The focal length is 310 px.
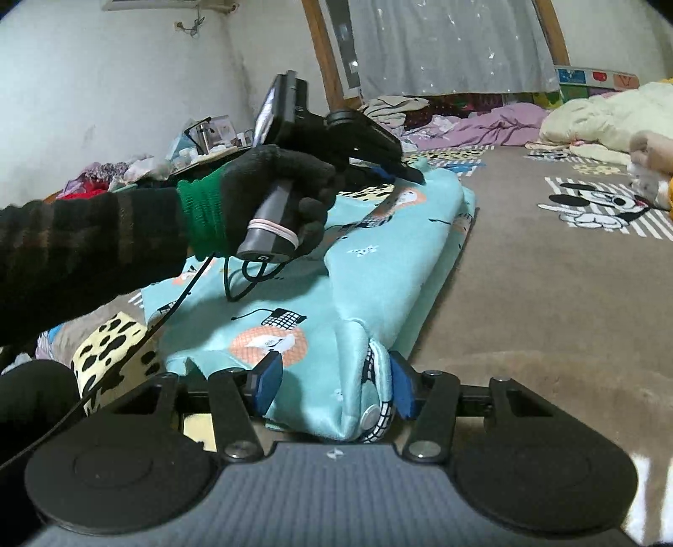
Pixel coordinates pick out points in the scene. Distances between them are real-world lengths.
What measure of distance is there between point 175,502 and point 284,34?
2.49 meters

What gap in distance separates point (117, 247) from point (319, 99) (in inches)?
82.17

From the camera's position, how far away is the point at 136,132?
1454 millimetres

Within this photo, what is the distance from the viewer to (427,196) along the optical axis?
0.959 feet

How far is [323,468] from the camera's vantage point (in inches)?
2.06

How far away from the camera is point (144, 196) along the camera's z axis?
193 mm

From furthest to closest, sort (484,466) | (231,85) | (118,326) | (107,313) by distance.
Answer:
(231,85), (107,313), (118,326), (484,466)

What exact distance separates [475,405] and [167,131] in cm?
214.7

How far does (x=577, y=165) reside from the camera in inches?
21.63

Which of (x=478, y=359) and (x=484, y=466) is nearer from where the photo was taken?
(x=484, y=466)

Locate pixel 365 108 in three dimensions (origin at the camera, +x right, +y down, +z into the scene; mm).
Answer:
(176, -949, 1500)

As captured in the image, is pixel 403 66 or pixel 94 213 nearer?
pixel 94 213

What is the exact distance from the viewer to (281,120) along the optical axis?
230 millimetres

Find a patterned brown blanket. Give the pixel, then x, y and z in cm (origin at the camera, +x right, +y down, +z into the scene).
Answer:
[547, 295], at (15.2, 0.8, 18.5)

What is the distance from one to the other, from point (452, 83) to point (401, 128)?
0.46 m

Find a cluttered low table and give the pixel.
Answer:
[202, 147]

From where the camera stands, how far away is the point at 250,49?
1.88 metres

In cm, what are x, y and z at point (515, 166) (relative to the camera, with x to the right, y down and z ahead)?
(43.4, -27.8, 61.6)

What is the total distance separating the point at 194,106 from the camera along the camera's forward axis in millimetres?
1758
